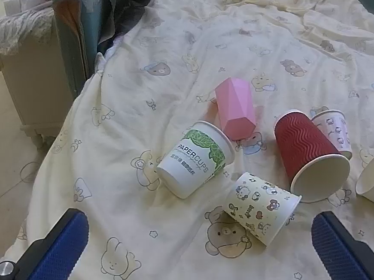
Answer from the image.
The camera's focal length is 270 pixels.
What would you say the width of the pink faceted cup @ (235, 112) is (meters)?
Around 0.058 meters
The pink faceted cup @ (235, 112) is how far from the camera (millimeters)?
Around 403 millimeters
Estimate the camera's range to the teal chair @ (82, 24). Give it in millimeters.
Around 491 millimeters
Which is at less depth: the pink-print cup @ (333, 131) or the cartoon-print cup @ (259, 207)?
The cartoon-print cup
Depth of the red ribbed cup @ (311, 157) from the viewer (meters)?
Around 0.301 meters
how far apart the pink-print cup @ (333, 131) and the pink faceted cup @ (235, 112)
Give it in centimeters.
Around 15.6 centimeters
